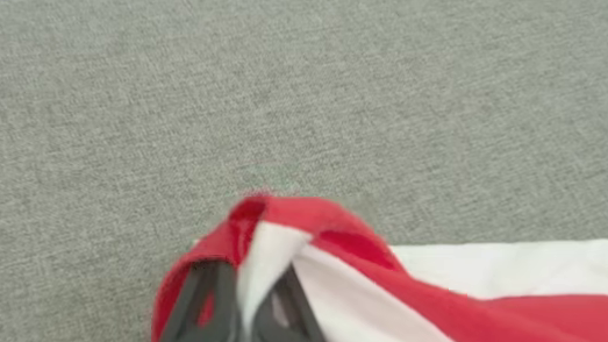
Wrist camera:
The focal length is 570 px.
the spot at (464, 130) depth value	21 cm
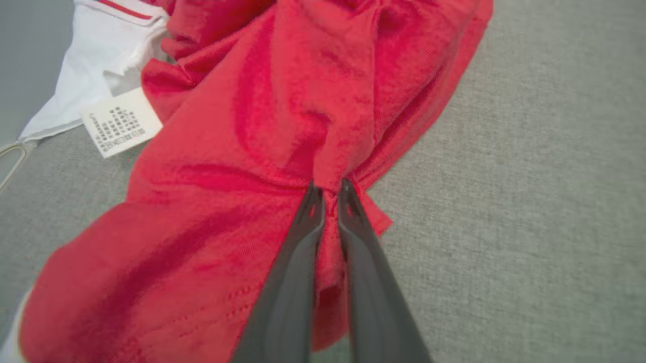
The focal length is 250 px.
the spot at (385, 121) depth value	10 cm
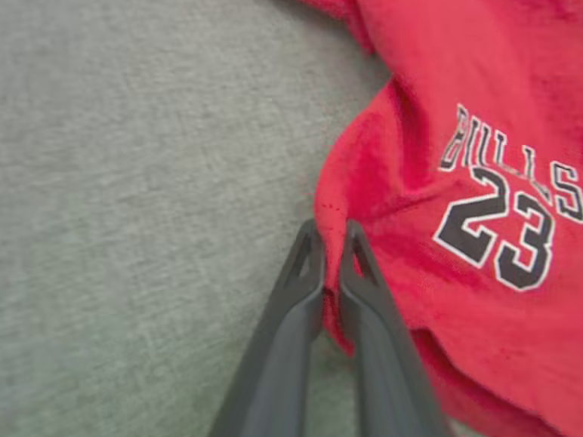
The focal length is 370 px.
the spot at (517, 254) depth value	10 cm
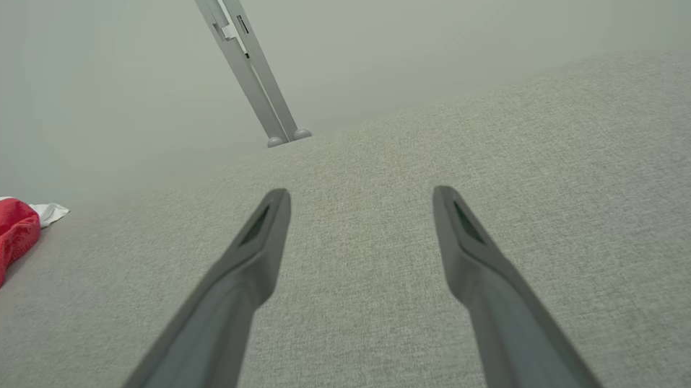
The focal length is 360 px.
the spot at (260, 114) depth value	79 cm
